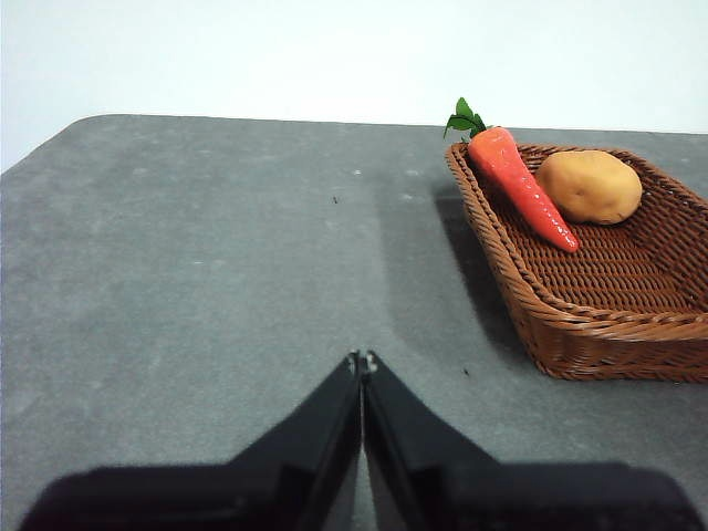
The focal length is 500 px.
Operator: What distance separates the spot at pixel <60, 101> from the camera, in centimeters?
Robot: 68.5 centimeters
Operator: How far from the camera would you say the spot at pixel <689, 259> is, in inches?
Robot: 15.2 inches
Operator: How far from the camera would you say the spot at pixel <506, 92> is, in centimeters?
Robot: 74.5 centimeters
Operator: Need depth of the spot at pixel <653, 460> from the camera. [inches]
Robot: 10.3 inches
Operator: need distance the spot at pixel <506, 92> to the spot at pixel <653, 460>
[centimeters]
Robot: 60.5 centimeters
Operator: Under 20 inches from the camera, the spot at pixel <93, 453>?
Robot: yes
